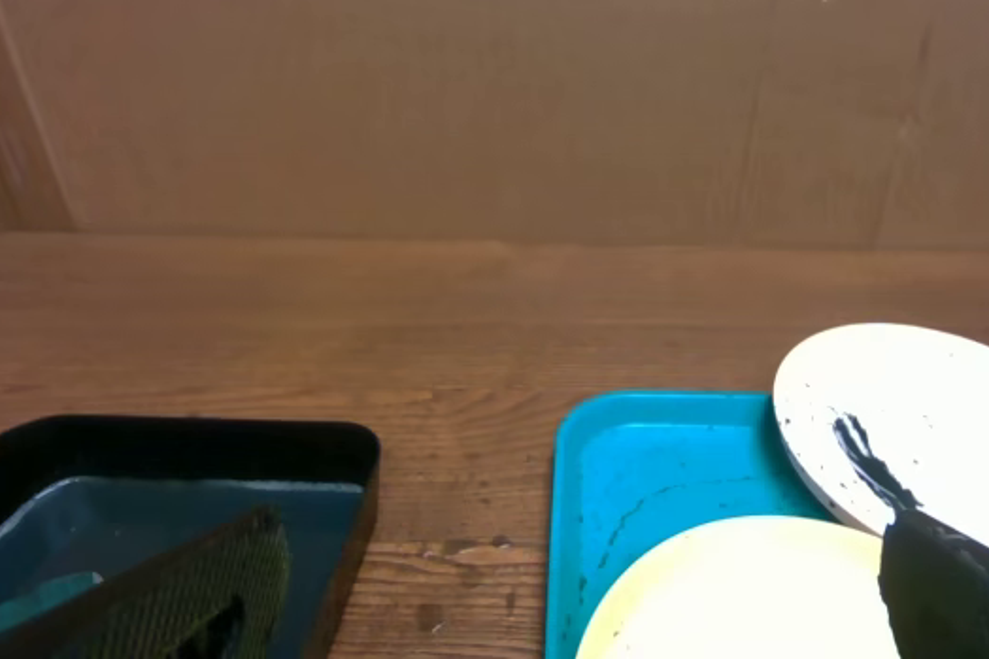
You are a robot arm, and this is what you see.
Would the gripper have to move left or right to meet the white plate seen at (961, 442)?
The white plate seen at (961, 442)? right.
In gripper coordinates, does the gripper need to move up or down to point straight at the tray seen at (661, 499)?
Shift down.
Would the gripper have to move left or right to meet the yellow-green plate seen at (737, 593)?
The yellow-green plate seen at (737, 593)? right.
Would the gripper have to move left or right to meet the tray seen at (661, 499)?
The tray seen at (661, 499)? right.
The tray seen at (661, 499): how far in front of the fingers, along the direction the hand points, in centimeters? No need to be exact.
It's 18 centimeters.
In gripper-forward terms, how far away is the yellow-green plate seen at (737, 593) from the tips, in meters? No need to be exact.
Estimated 0.12 meters.
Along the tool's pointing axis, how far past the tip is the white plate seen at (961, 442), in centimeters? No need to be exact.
The white plate seen at (961, 442): 21 centimeters.
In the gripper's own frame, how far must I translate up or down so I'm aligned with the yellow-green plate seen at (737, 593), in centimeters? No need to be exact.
Move 15 centimeters down.
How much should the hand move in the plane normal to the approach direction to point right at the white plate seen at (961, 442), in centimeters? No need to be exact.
Shift 22 centimeters right and 14 centimeters down.
